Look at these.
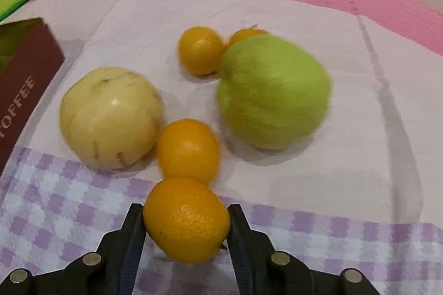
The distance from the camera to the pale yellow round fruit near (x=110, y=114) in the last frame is one hundred twenty-four millimetres.
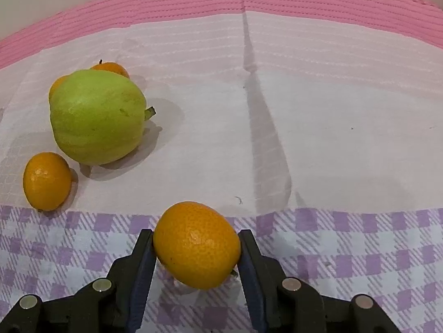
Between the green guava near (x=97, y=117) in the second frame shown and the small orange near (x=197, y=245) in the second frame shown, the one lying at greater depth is the green guava.
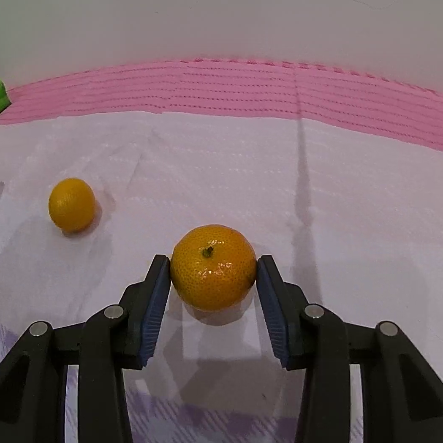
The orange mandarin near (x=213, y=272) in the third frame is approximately thirty-seven millimetres in width.
